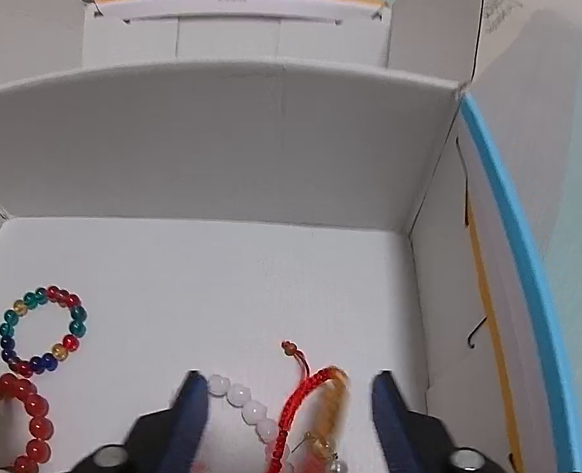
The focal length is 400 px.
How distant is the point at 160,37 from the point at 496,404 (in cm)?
44.0

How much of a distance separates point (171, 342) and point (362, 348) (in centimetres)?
11.0

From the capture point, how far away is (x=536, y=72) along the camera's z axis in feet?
1.772

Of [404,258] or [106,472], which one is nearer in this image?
[106,472]

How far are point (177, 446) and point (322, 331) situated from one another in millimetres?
149

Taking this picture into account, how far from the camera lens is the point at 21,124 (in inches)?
8.03

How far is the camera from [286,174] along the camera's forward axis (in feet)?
0.783

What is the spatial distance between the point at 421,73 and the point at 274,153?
131mm

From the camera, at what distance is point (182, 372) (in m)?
0.205

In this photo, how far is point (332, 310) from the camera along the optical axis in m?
0.233

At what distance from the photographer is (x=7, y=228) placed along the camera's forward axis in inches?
10.47

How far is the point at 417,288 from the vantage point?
0.243 meters

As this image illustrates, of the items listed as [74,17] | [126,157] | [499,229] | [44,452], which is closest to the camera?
[499,229]

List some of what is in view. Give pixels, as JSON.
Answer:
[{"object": "pink bead bracelet", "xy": [242, 403]}, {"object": "red cord bracelet", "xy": [291, 425]}]

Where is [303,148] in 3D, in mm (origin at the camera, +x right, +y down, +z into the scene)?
(7, -50, 223)

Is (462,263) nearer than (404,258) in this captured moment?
Yes

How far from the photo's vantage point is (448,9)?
8.33 inches

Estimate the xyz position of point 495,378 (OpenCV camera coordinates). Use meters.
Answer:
(0.078, 0.052, 0.130)
